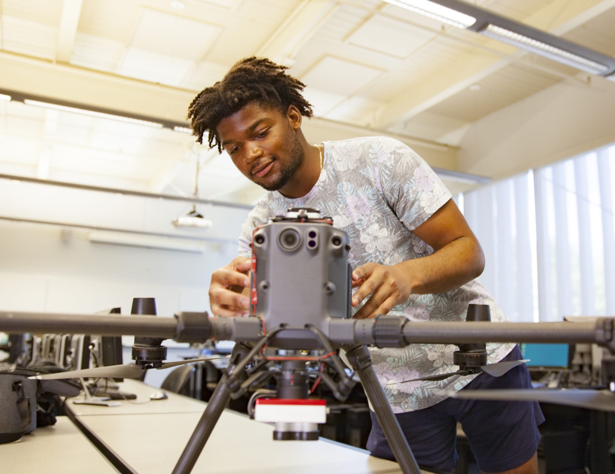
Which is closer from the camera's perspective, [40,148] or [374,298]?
[374,298]

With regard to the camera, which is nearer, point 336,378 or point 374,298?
point 336,378

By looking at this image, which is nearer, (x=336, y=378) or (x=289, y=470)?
(x=336, y=378)

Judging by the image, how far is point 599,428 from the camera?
9.85ft

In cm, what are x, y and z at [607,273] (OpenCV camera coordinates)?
(289, 35, 543)

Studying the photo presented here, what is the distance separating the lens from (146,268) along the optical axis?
390 inches

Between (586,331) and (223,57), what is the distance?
18.5 feet

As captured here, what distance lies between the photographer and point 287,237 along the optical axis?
0.63 meters

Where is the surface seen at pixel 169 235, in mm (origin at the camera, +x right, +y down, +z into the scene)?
(-2336, -30, 9516)

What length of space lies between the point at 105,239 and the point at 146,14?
5.29 m

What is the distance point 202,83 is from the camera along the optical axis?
6.36 metres

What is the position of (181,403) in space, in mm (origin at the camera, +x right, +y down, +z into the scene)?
(-523, 687, 2332)

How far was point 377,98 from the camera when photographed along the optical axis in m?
6.70

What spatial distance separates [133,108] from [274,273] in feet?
18.4

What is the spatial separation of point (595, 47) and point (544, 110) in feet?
3.16

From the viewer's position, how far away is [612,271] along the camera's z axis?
5391 millimetres

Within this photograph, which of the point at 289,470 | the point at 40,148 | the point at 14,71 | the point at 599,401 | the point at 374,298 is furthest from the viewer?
the point at 40,148

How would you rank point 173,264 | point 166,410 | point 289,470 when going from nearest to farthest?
1. point 289,470
2. point 166,410
3. point 173,264

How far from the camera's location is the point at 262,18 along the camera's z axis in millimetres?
5109

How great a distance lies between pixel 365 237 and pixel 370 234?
0.5 inches

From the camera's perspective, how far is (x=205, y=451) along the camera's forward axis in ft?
3.92

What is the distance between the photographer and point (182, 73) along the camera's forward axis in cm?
609

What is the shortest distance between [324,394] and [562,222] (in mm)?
3896
